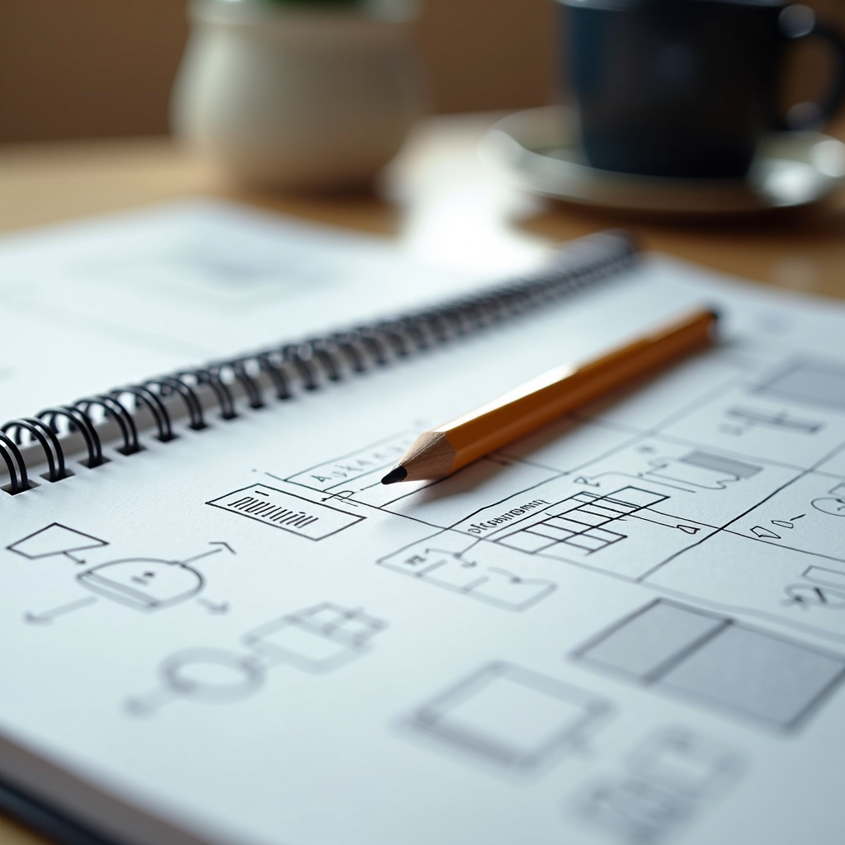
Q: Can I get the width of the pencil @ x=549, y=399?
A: Approximately 8 mm
